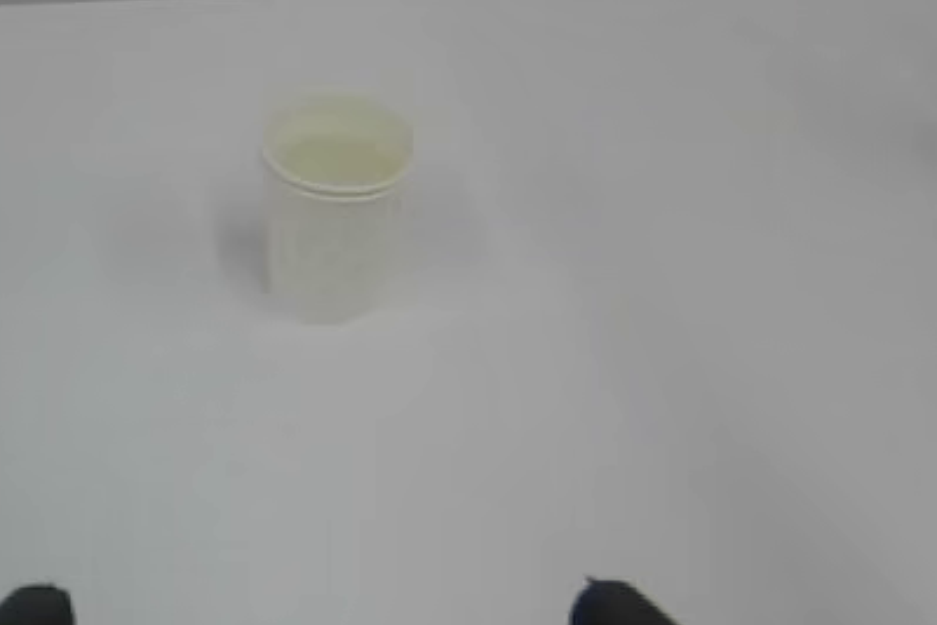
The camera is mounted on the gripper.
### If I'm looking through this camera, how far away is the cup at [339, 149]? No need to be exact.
Its depth is about 53 cm.

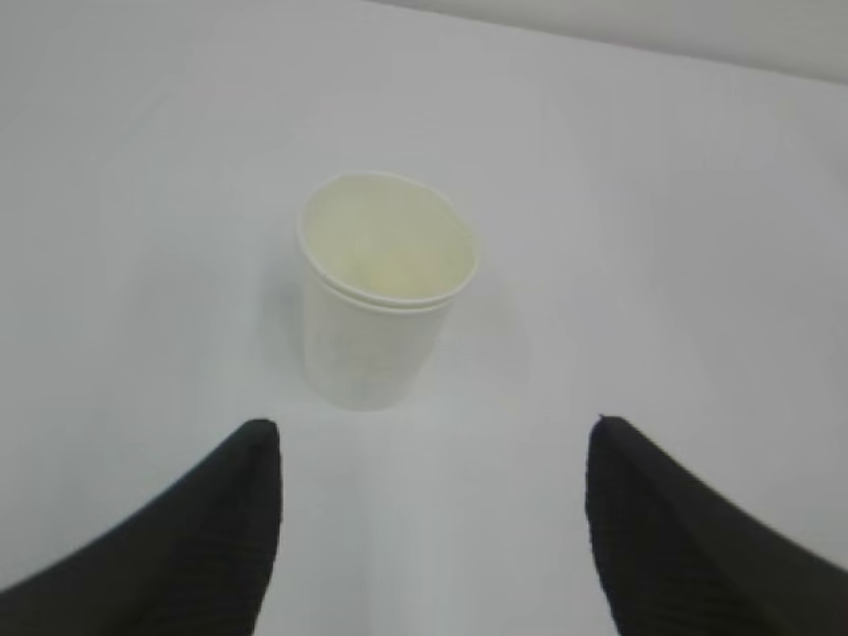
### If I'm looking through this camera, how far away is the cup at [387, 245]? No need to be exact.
Its depth is about 30 cm.

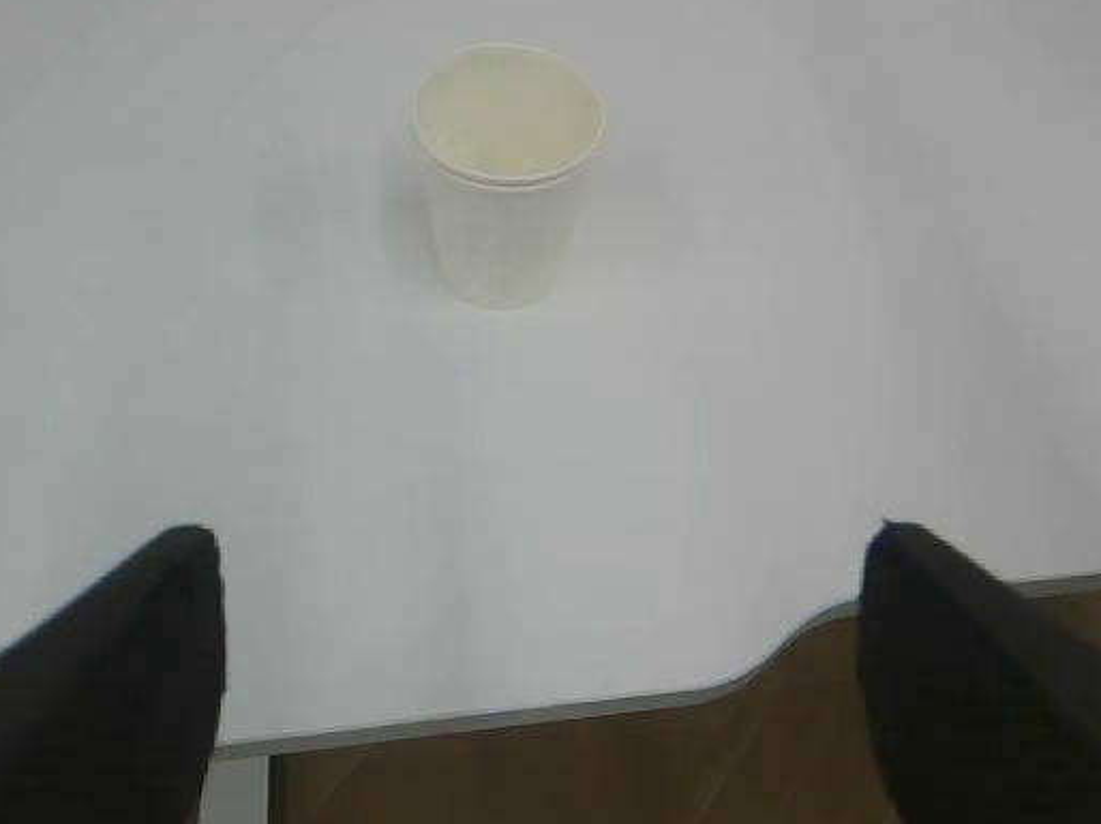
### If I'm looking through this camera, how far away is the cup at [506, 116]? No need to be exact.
Its depth is about 43 cm.

